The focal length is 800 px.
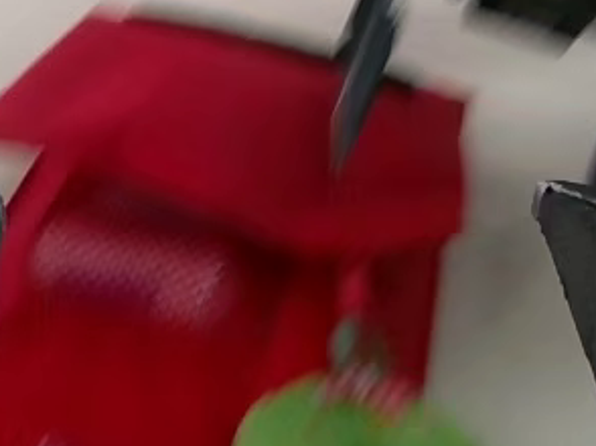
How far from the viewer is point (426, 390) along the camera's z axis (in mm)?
262

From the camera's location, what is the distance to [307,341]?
257 mm

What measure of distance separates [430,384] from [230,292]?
0.07 metres

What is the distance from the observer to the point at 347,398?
230 mm

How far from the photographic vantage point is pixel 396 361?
26.7 centimetres

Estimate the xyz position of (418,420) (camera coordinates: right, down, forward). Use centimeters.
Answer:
(3.2, 5.3, 22.8)

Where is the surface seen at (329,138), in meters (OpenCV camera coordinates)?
(0.010, -0.029, 0.272)

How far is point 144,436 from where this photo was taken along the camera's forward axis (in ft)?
0.78

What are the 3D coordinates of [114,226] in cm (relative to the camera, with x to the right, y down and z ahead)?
(-6.7, 0.1, 28.5)

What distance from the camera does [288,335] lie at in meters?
0.26

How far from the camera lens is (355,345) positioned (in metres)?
0.25

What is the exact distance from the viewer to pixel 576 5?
9.71 inches

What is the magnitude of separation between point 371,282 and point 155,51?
0.12 meters

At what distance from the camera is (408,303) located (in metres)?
0.29
